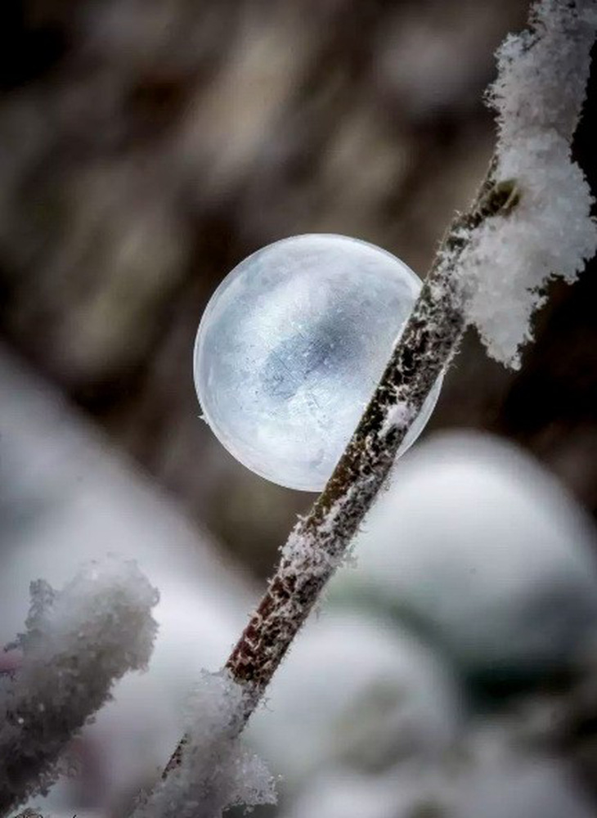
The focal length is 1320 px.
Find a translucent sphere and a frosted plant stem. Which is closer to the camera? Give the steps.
Translucent sphere: pixel (301, 352), depth ≈ 20.7 cm
Frosted plant stem: pixel (361, 460), depth ≈ 15.2 cm
Comparison: 15.2 < 20.7
Closer: frosted plant stem
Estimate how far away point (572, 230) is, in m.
0.145
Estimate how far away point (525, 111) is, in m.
0.143
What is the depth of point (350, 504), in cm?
15.2
